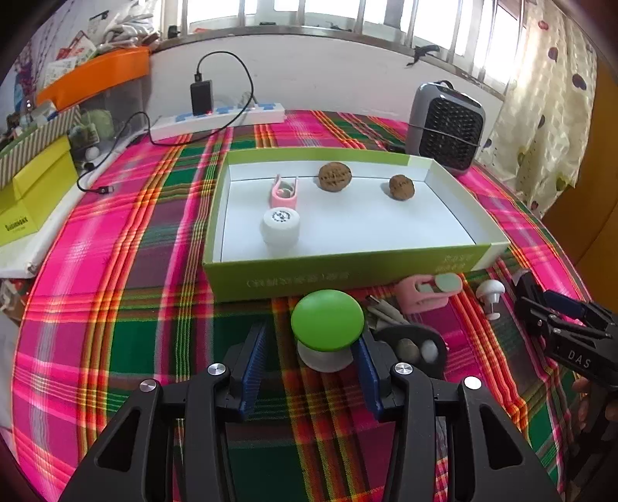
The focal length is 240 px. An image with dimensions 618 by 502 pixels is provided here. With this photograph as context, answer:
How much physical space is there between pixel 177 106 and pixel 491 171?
977 mm

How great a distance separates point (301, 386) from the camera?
112mm

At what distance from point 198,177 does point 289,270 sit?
0.182 metres

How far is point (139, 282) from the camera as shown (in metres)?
0.141

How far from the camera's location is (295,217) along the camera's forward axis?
0.544 ft

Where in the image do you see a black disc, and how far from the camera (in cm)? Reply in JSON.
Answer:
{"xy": [413, 346], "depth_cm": 10.5}

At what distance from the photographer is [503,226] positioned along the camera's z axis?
0.237 metres

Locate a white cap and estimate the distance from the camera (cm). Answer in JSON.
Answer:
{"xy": [280, 227], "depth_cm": 15.7}

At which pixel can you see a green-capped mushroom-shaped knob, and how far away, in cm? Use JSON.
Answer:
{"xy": [327, 321], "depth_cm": 10.2}

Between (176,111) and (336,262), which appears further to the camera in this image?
(176,111)

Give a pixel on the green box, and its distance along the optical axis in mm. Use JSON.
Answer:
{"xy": [348, 275], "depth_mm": 138}

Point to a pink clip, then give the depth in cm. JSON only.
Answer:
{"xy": [284, 192], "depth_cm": 19.9}

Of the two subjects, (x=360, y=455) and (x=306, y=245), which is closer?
(x=360, y=455)

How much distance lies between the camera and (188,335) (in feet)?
0.403

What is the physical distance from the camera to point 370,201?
221mm

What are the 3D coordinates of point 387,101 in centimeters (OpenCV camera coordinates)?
(20.5, -42.0, 49.2)

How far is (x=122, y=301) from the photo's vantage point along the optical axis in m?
0.129

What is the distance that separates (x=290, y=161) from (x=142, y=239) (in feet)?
0.519

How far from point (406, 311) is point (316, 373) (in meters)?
0.067

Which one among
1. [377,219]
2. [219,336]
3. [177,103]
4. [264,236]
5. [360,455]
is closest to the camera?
[360,455]

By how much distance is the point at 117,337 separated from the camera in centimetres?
11.2

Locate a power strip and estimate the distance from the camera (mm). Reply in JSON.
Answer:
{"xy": [216, 120], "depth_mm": 339}

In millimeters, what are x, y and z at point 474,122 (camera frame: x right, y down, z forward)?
(231, -196, 229)
